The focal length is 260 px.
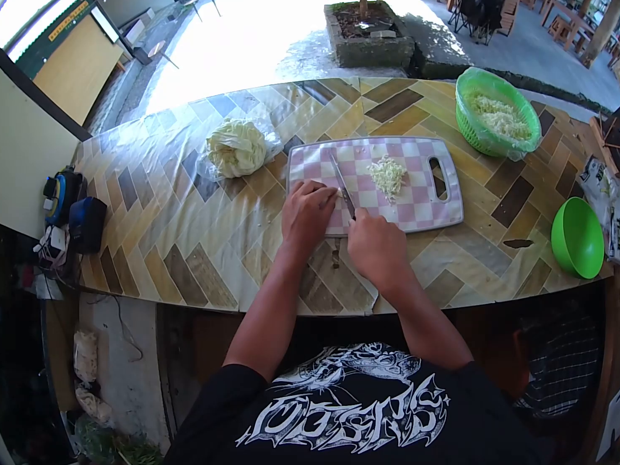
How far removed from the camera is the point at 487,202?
0.468 metres

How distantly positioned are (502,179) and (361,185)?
1.166 ft

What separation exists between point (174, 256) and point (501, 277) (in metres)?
0.716

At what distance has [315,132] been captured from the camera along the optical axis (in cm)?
57.4

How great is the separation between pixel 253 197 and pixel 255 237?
8.9 cm

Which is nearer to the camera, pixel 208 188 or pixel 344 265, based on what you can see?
pixel 344 265

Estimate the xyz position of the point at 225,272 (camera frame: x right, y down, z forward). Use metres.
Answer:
(-0.173, 0.082, 0.504)

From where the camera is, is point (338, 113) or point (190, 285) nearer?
point (190, 285)

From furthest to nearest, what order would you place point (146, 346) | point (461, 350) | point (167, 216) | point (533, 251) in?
point (146, 346), point (167, 216), point (533, 251), point (461, 350)

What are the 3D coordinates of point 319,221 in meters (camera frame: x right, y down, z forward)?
(0.017, -0.020, 0.462)

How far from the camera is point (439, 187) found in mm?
496

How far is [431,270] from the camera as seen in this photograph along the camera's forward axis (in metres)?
0.449

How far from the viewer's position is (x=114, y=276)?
1.779ft

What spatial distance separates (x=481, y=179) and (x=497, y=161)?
89 millimetres

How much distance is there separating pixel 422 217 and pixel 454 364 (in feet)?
0.924

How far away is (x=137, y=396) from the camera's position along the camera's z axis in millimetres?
618

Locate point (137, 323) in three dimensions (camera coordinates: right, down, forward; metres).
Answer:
(-0.585, 0.307, 0.689)

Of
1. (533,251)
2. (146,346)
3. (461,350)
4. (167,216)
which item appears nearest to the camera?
(461,350)

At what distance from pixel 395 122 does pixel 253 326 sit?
1.761 ft

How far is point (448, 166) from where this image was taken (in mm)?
485

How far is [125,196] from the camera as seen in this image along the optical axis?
61.5 cm

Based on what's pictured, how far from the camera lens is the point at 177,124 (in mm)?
664
